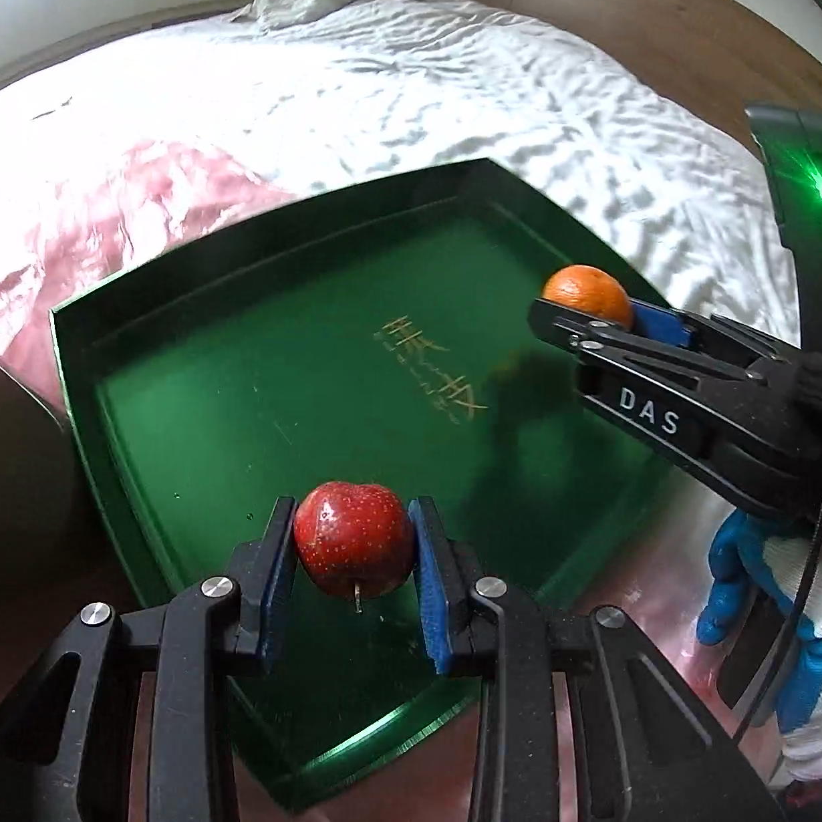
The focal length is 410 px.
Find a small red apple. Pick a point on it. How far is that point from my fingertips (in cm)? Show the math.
Where the fingertips would meet: at (349, 510), depth ≈ 13.1 cm
Small red apple: at (353, 533), depth ≈ 9.3 cm
Forward = object depth - fingertip depth = 9.3 - 13.1 = -3.8 cm
Right of the fingertips ≈ 0.1 cm
Down from the fingertips ≈ -0.4 cm
Total distance = sqrt(forward^2 + right^2 + down^2) = sqrt((-3.8)^2 + 0.1^2 + (-0.4)^2) = 3.8 cm
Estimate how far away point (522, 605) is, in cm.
6.8
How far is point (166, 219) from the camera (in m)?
0.216
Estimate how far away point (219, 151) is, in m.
0.272
